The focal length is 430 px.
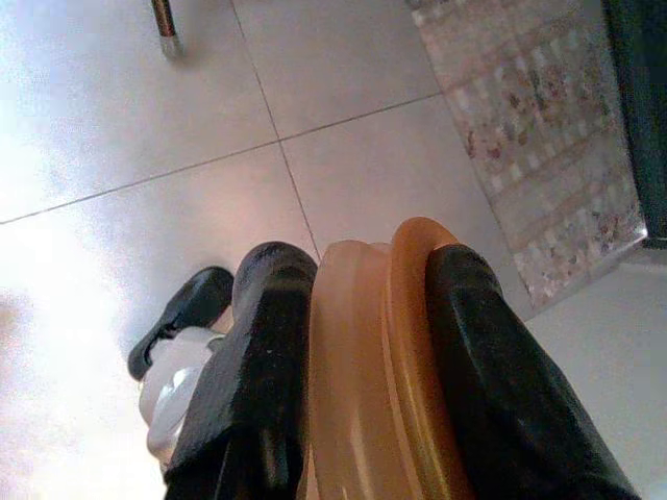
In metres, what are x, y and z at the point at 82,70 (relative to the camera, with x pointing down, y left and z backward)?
(-0.243, 0.343, -0.562)

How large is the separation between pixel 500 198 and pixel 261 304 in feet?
2.69

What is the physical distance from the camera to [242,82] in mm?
631

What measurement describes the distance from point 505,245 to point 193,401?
84.3 cm

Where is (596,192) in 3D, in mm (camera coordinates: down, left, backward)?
(-126, -554, -903)

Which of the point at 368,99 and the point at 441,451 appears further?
the point at 368,99

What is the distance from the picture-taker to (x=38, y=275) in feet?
1.82

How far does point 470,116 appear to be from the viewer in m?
0.78

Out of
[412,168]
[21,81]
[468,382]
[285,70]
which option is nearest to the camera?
[468,382]

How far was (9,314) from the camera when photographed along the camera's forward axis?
0.55m

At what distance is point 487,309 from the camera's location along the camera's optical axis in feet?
0.22

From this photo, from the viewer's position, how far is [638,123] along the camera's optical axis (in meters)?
0.90

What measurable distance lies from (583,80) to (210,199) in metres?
0.79

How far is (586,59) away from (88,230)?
38.23 inches

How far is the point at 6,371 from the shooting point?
0.55 meters

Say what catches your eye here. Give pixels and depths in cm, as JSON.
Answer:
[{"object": "orange container", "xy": [380, 355], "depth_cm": 7.5}]

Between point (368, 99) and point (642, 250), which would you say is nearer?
point (368, 99)

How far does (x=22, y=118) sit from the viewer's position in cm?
54.3
